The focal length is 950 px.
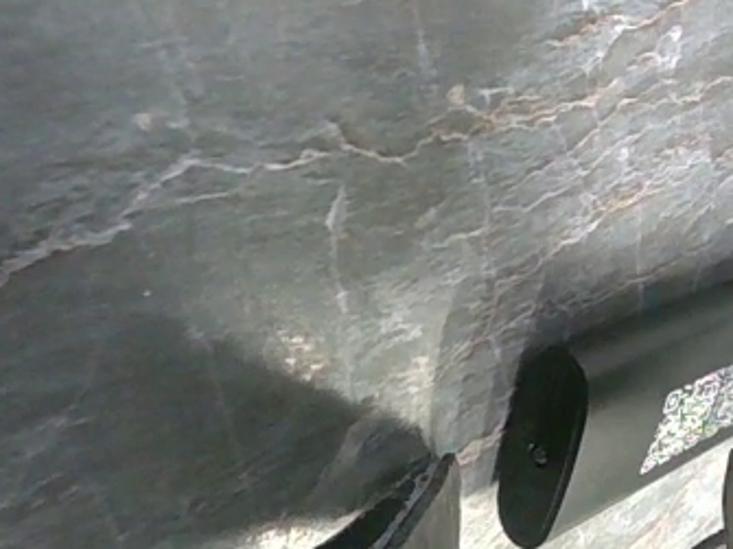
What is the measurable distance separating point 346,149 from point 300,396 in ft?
0.107

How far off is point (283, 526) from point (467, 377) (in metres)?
0.034

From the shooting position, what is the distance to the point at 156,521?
0.387 ft

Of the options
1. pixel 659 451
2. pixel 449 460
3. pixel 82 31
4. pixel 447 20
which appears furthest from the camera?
pixel 659 451

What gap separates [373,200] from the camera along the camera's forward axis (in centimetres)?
11.6

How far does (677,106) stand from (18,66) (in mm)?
95

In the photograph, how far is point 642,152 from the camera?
0.143 m

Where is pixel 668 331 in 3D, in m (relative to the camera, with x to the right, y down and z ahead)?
(0.051, 0.009, 0.155)

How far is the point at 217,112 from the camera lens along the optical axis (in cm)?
9.8

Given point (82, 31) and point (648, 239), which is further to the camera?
point (648, 239)

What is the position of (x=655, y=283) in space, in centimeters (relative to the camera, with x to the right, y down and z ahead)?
(5.2, 0.1, 16.5)

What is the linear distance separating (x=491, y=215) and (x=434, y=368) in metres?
0.024

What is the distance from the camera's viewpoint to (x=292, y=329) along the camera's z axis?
0.117 metres

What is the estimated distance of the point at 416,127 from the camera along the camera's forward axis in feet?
0.375

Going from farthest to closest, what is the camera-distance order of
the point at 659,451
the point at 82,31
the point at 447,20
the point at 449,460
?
the point at 659,451 > the point at 449,460 > the point at 447,20 > the point at 82,31

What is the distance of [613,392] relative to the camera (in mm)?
144

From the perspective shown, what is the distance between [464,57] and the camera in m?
0.114

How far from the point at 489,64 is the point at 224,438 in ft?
0.180

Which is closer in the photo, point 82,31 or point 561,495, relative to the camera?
point 82,31

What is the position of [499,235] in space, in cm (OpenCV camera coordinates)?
(1.9, -0.6, 13.2)

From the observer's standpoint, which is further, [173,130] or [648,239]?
[648,239]

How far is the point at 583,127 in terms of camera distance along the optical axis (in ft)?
0.435
